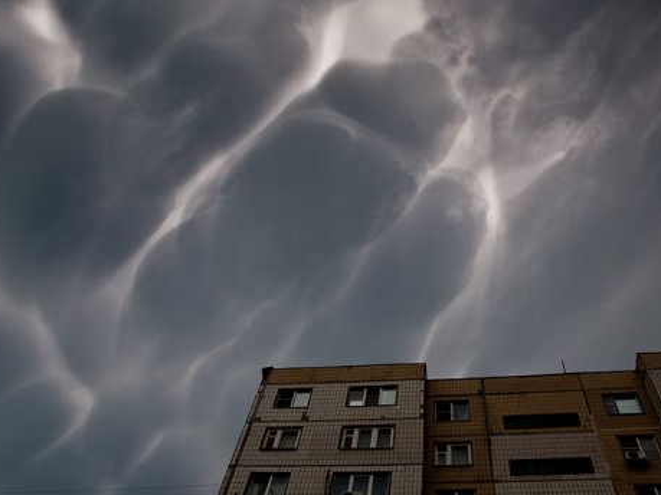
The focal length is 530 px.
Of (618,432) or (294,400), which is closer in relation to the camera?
(618,432)

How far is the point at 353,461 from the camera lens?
27986 millimetres

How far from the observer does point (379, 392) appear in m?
32.5

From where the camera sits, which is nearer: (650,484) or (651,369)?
(650,484)

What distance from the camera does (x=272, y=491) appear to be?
27087mm

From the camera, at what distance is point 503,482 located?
26487mm

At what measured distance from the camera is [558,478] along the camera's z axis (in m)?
26.1

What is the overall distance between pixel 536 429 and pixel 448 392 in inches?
216

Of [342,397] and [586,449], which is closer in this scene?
[586,449]

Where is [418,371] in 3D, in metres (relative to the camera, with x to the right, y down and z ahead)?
(5.57, 7.97, 33.36)

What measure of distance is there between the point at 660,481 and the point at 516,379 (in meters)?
8.94

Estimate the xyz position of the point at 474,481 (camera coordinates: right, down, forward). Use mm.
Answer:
(7423, 12119, 27013)

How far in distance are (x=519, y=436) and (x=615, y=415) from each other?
5467mm

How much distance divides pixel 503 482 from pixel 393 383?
8.59 metres

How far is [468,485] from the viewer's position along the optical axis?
26848 mm

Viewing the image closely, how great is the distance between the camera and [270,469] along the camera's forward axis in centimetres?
2810

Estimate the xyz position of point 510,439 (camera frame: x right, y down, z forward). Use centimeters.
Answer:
(983, 1056, 2870)

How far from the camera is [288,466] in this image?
2809cm

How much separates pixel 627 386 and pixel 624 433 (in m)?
3.63

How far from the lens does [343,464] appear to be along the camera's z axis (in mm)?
27960

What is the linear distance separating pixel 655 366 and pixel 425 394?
13.1m
